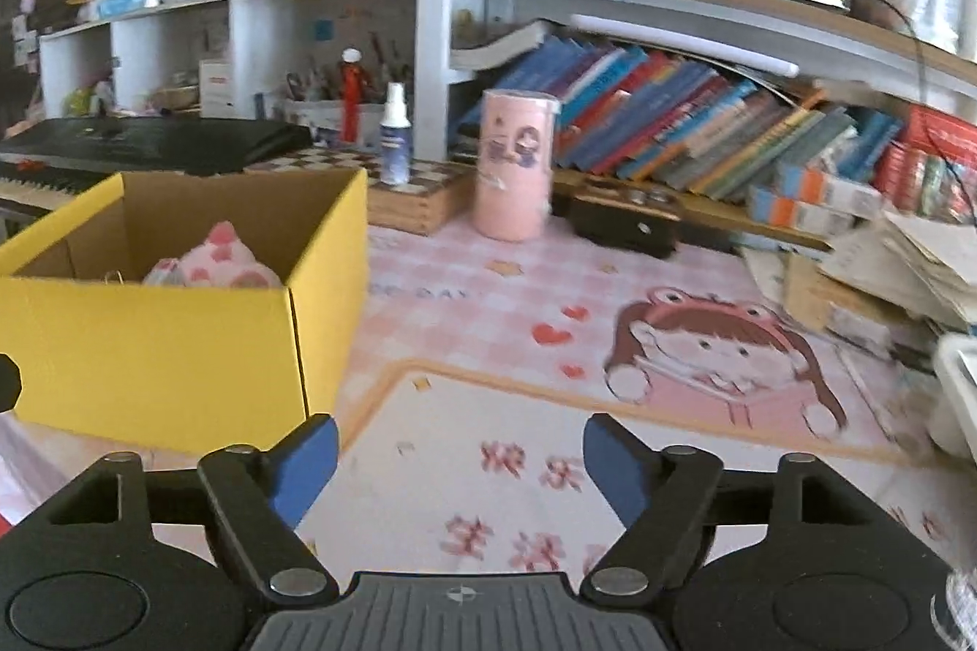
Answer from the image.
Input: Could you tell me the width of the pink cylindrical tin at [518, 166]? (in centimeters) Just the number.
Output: 8.3
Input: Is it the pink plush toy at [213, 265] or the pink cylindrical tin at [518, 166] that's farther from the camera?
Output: pink cylindrical tin
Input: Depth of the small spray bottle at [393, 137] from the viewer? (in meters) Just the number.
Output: 0.595
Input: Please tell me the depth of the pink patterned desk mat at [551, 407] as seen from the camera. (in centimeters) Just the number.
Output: 35.7
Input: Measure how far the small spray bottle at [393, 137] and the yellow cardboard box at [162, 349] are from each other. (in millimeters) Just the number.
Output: 407
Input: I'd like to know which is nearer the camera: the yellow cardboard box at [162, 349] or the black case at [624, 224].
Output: yellow cardboard box
